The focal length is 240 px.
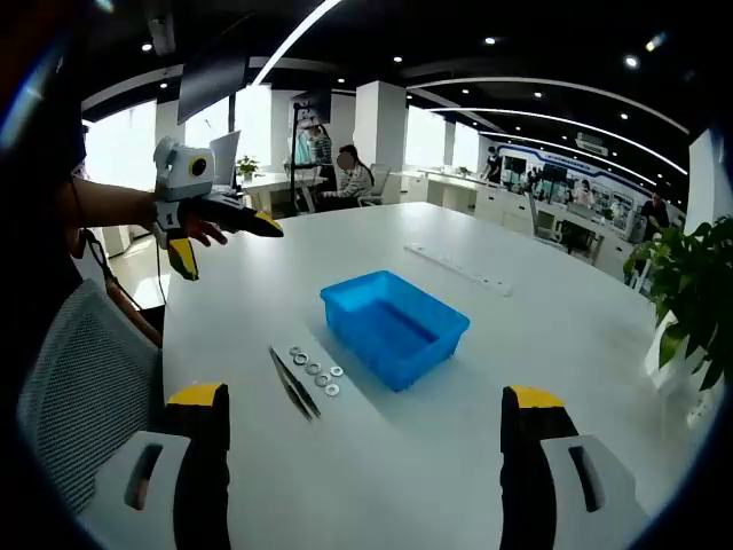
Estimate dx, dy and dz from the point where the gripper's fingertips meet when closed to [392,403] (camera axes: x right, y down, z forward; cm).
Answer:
(2.2, 6.9, 10.5)

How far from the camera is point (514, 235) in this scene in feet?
2.799

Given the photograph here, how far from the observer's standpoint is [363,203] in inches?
93.02

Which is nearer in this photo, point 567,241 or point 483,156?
point 567,241

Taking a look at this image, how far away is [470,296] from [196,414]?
447 mm

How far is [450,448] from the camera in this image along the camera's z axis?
0.591 feet

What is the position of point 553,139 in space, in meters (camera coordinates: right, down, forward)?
(4.784, -3.629, 4.036)

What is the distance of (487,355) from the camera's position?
292mm

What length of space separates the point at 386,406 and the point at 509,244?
73.6 cm

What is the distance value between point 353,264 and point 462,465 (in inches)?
17.07

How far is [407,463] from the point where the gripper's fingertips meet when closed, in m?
0.116

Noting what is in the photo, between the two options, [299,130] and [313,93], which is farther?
[299,130]

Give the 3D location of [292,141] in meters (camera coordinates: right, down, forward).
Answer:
(-0.621, -1.142, 1.694)

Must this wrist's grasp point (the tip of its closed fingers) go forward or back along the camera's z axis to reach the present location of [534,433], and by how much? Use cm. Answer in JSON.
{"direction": "back", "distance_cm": 6.7}

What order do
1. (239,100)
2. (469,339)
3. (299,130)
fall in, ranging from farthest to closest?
(239,100) → (299,130) → (469,339)

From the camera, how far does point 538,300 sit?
41.9cm

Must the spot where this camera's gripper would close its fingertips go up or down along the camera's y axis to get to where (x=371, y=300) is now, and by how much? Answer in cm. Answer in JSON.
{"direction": "up", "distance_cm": 2.9}

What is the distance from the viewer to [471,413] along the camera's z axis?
8.47 inches

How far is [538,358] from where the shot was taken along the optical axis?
28.0 cm

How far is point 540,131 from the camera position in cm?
418.7

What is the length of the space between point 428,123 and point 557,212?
3.676m

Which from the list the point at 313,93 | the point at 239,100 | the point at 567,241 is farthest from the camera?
the point at 239,100

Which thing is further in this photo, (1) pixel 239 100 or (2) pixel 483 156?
(2) pixel 483 156

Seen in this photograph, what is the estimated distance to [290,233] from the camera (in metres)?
0.700

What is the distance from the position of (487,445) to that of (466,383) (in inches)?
3.37

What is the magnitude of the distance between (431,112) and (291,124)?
13.844ft

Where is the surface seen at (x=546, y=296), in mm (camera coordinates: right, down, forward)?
(403, 36, 436)
